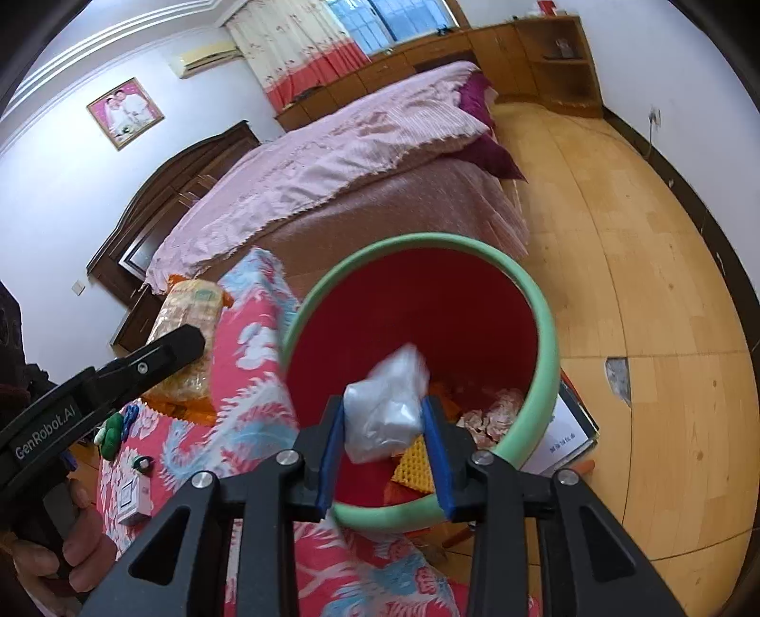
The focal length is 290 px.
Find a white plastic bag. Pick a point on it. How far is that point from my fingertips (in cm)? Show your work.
Where the fingertips would meet: pixel (383, 410), depth ≈ 12.9 cm
White plastic bag: pixel (384, 410), depth ≈ 11.2 cm
Forward = object depth - fingertip depth = 11.2 - 12.9 = -1.7 cm
Right of the fingertips ≈ 0.0 cm
Down from the fingertips ≈ -0.5 cm
Distance = √(forward² + right² + down²) = √((-1.7)² + 0.0² + (-0.5)²) = 1.8 cm
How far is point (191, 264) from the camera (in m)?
1.08
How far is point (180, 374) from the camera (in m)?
0.12
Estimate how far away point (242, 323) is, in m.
0.29
